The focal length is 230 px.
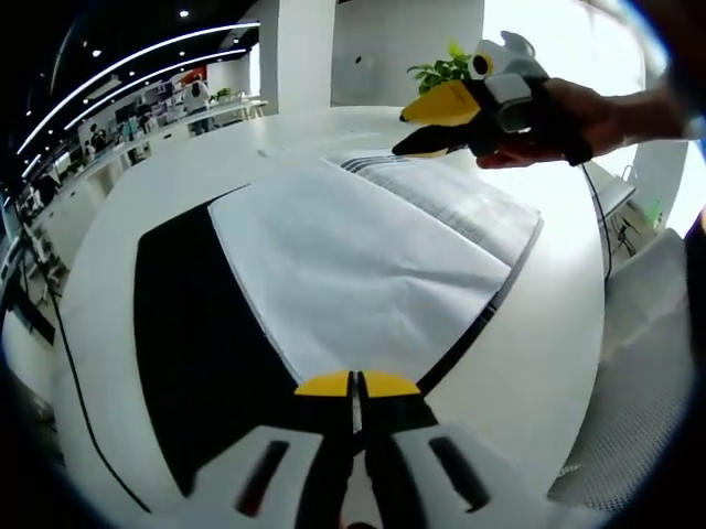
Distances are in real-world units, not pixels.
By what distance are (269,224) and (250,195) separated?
0.077 metres

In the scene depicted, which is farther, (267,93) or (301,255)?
(267,93)

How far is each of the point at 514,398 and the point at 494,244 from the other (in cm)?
14.7

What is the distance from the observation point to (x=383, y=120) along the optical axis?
683mm

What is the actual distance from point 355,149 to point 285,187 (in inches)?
7.95

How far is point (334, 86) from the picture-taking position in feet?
8.990

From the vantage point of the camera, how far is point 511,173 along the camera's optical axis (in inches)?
16.27

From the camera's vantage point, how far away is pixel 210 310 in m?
0.145

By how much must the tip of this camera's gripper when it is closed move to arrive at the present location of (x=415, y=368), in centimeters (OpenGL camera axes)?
(3.1, -0.2, -0.6)

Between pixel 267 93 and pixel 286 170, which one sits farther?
pixel 267 93

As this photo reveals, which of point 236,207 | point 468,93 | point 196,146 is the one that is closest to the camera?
point 468,93

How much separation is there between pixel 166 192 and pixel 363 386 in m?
0.437

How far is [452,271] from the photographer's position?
0.569 feet

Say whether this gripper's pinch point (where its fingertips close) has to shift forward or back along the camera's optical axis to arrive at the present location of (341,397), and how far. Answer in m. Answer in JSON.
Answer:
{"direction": "back", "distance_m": 0.034}

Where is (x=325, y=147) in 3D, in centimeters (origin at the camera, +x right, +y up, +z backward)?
(-5.9, 23.0, -41.1)

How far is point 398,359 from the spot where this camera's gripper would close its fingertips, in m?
0.024

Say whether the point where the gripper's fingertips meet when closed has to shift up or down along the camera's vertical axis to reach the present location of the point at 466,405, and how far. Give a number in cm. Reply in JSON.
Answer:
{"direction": "down", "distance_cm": 2.3}

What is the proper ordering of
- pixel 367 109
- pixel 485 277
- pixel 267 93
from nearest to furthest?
pixel 485 277, pixel 367 109, pixel 267 93

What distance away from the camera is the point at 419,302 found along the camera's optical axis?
15.4 centimetres

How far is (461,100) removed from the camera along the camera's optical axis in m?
0.105

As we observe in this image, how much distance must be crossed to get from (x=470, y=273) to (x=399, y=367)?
0.098 metres

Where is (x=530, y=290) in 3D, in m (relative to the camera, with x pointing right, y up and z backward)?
(0.161, -0.024, -0.170)

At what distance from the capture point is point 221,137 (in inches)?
22.07

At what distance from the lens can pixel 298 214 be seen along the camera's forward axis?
22.7cm

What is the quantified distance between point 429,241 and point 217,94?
547.2 cm

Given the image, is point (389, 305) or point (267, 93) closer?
point (389, 305)

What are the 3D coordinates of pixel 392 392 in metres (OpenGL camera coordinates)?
(0.015, -0.052, -0.083)
